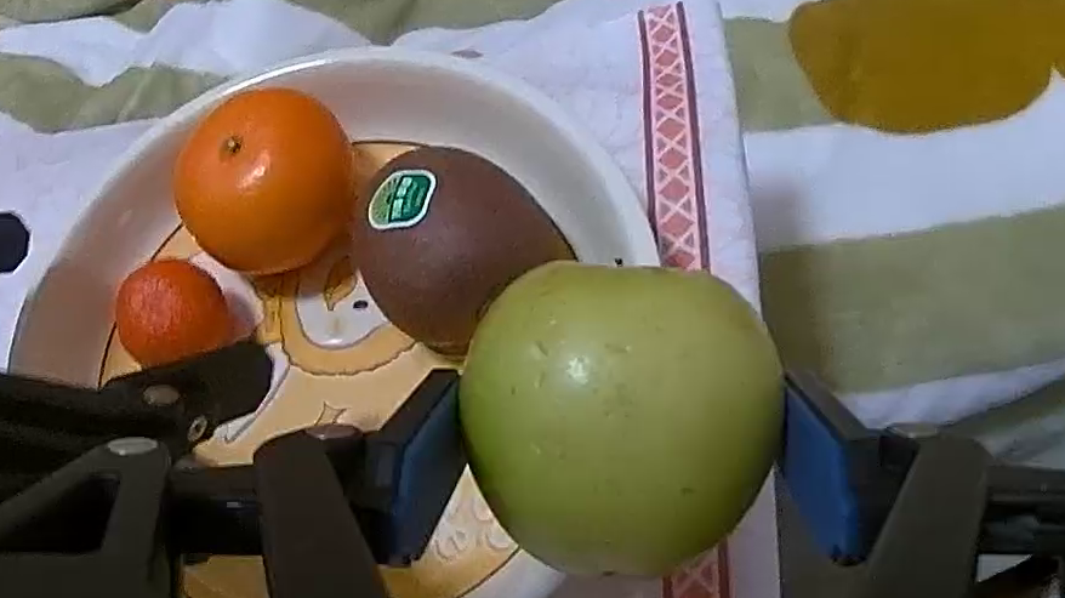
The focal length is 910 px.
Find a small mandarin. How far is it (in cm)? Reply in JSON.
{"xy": [174, 311], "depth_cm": 23.9}
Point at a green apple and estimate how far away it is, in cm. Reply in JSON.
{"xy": [620, 436], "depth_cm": 11.3}
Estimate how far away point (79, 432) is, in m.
0.14
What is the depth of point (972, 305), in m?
0.39
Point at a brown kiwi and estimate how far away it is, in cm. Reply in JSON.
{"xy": [460, 260], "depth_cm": 23.0}
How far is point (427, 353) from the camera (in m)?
0.26
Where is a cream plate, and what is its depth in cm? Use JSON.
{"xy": [484, 90], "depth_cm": 27.6}
